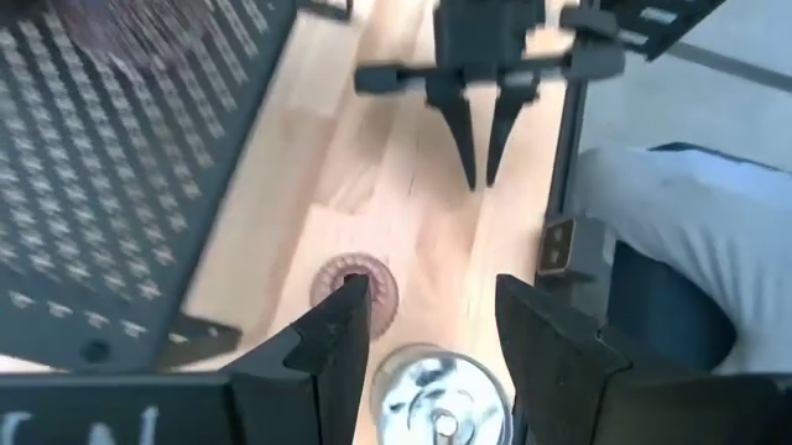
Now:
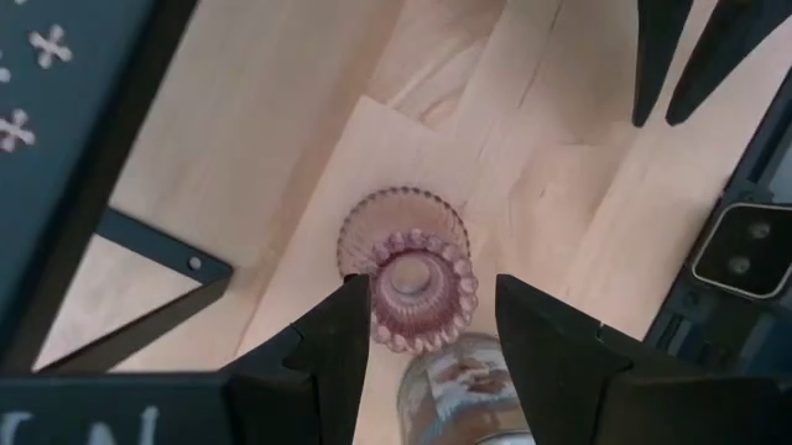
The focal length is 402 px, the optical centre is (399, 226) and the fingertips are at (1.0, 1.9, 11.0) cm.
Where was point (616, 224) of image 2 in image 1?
[486, 254]
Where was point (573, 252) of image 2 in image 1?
[463, 279]
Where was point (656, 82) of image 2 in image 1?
[471, 163]
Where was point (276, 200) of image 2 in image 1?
[265, 281]
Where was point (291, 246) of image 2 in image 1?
[278, 312]
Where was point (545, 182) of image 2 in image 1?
[435, 238]
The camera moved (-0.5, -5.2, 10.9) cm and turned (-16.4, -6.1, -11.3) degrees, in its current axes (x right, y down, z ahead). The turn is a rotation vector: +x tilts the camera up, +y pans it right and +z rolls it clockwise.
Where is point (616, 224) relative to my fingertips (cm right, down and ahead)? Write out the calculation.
Match in image 1: (486, 254)
Lens distortion: small
Without the rotation = (486, 254) rotated by (16.4, 6.1, 11.3) degrees = (538, 159)
Parallax in x = 538 - 616 = -78 px
Pixels from centre = 538 - 399 = 139 px
Depth = (focal length × move right - pixels from centre × move ahead) / parallax = (402 × (-0.5) - 139 × 10.9) / (-78) = (-201 - 1515.1) / (-78) = -1716.1 / (-78) = 22.0 cm
Right of the camera ≈ 12.0 cm
Down from the camera ≈ -0.1 cm
Offset = (right, down, depth) - fingertips = (12.0, -0.1, 22.0) - (1.0, 1.9, 11.0) = (11.0, -2.0, 11.0) cm
Between the fingers? no
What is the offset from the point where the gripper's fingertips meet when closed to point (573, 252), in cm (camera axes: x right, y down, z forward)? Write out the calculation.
Match in image 1: (463, 279)
Lens distortion: small
Without the rotation = (463, 279) rotated by (16.4, 6.1, 11.3) degrees = (507, 180)
Parallax in y = 180 - 252 = -72 px
Pixels from centre = 180 - 226 = -46 px
Depth = (focal length × move down - pixels from centre × move ahead) / parallax = (402 × (-5.2) - (-46) × 10.9) / (-72) = (-2090.4 - (-501.4)) / (-72) = -1589 / (-72) = 22.1 cm
Right of the camera = (x - centre x) × depth / focal length = (573 - 399) × 22.1 / 402 = 9.6 cm
Down from the camera = (y - centre y) × depth / focal length = (252 - 226) × 22.1 / 402 = 1.4 cm
Offset = (right, down, depth) - fingertips = (9.6, 1.4, 22.1) - (1.0, 1.9, 11.0) = (8.6, -0.5, 11.1) cm
Between the fingers? no
